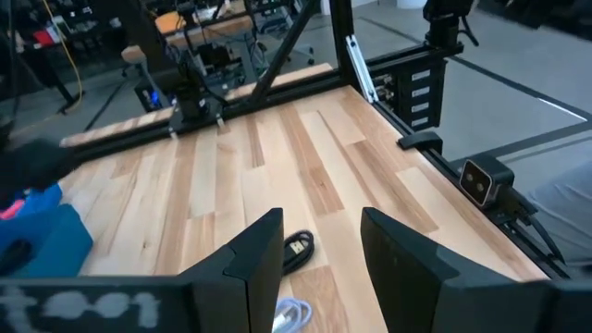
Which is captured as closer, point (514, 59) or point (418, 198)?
point (418, 198)

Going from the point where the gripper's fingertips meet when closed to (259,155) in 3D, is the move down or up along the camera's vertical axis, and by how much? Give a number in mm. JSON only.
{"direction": "up", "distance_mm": 44}

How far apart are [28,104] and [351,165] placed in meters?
5.31

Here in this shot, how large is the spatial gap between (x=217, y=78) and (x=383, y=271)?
3000 millimetres

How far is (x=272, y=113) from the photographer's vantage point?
26.11 inches

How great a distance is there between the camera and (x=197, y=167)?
0.55 m

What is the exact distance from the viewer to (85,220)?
0.49 m

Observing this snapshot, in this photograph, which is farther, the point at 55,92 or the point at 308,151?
the point at 55,92

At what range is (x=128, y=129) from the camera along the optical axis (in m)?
0.71

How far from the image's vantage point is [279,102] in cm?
68.7

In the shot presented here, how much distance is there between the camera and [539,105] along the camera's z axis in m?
1.85

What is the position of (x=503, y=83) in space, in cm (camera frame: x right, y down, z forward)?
(148.8, -62.2, 214.4)

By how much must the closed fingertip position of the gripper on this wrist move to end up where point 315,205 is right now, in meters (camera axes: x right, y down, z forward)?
(0.014, 0.030, 0.299)

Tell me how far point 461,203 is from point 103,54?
14.691 ft

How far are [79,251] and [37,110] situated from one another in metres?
4.58

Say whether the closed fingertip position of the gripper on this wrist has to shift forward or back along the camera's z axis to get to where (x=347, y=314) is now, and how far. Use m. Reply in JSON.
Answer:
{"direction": "forward", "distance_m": 0.174}

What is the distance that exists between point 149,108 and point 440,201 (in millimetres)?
2524

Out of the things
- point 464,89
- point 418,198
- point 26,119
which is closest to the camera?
point 418,198

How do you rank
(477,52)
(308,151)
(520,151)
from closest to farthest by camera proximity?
(308,151)
(520,151)
(477,52)

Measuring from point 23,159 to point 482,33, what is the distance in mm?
3691

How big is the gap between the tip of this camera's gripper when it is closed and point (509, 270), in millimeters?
271

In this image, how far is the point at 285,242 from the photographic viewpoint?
343 millimetres

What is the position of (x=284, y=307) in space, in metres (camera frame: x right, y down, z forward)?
(-0.013, 0.132, 0.287)

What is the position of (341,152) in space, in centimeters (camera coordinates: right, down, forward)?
(7.2, -2.9, 49.4)

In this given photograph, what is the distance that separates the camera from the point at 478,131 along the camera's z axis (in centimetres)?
177.4

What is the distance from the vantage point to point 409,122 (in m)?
0.77

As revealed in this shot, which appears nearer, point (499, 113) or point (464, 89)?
point (499, 113)
